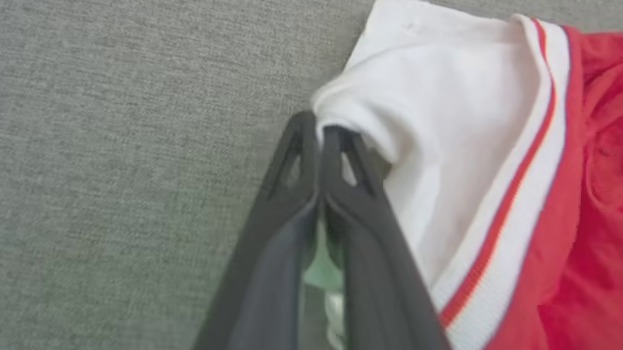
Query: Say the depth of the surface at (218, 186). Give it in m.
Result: About 0.142 m.
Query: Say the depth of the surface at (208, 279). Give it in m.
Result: About 0.136 m.
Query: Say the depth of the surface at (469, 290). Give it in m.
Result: About 0.116 m.
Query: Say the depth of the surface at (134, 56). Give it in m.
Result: About 0.145 m.
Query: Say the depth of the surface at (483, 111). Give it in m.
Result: About 0.140 m.
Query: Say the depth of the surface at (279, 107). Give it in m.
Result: About 0.153 m.
